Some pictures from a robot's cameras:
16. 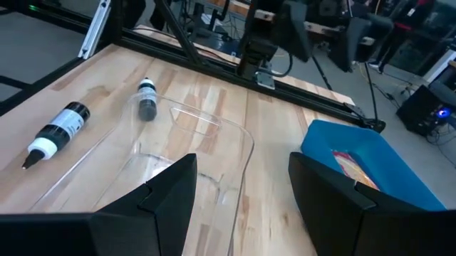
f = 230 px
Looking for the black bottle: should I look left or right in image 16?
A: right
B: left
B

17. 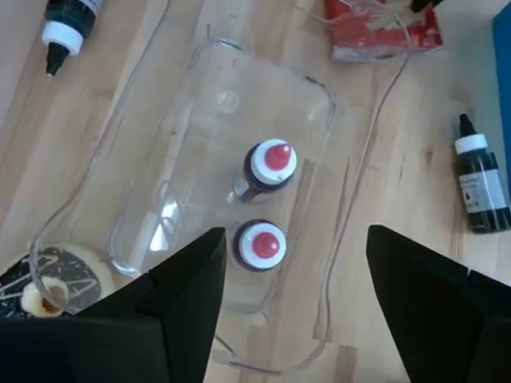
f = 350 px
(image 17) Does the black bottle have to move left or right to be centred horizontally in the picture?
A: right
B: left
B

